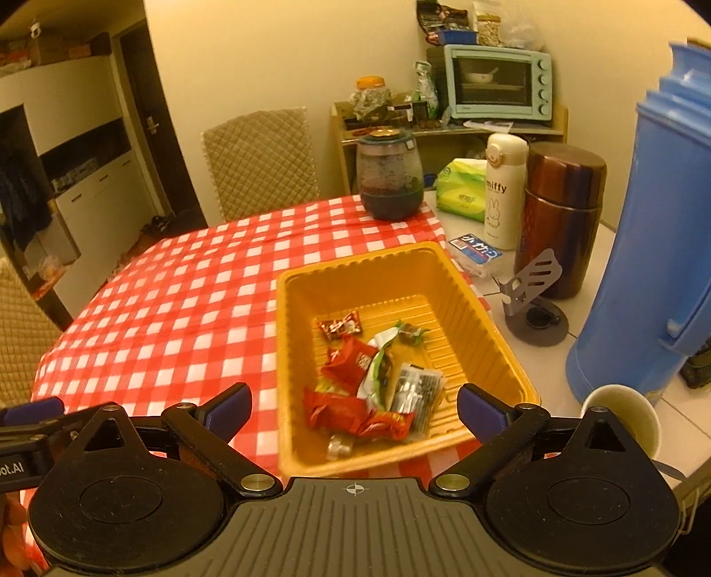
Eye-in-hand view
pixel <154, 323> observed depth = 49.1 centimeters
closest to lens, pixel <202, 108> or pixel <453, 328> = pixel <453, 328>
direct distance pixel <154, 323>–pixel <142, 121> = 316.2 centimeters
closest between pixel <186, 284> and pixel <457, 137> = pixel <186, 284>
measured depth of pixel <200, 293> = 53.8 centimeters
